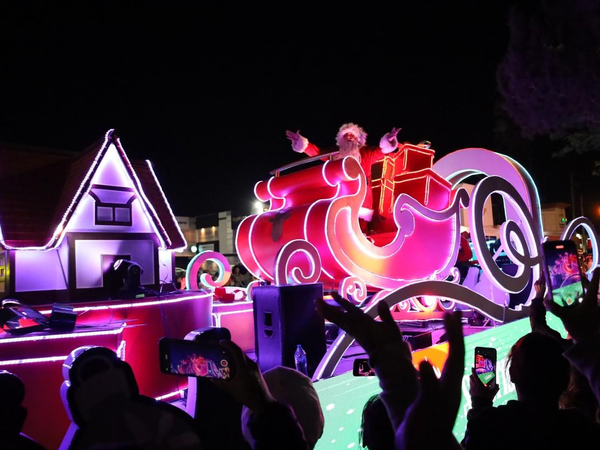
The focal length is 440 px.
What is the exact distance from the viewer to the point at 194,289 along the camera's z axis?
849 cm

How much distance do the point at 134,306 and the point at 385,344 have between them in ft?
19.5

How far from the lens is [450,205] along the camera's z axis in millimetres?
6740

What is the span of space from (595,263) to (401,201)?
171 inches

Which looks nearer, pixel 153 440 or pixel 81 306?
pixel 153 440

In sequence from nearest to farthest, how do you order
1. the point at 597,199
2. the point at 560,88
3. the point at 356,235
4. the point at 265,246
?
the point at 356,235
the point at 265,246
the point at 560,88
the point at 597,199

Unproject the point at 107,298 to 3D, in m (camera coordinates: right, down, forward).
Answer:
(-3.17, 1.21, 7.40)

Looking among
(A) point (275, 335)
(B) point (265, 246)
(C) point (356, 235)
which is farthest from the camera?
(B) point (265, 246)

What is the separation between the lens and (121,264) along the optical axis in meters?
7.52

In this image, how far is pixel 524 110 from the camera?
1455 cm

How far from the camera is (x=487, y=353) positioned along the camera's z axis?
3.33m

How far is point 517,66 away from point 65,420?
1496 centimetres

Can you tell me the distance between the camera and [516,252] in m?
6.38

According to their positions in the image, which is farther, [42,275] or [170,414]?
[42,275]

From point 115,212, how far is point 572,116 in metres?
13.2

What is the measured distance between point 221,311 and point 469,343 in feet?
19.7

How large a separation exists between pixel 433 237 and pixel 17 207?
260 inches

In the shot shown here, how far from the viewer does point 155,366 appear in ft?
21.4

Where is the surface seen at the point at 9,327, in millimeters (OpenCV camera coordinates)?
(-3176, 1123, 4940)

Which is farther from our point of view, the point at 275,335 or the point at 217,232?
the point at 217,232

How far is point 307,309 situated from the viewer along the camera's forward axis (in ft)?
14.2

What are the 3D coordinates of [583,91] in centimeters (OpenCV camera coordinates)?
(825, -390, 1270)

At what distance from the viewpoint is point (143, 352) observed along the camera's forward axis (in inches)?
254
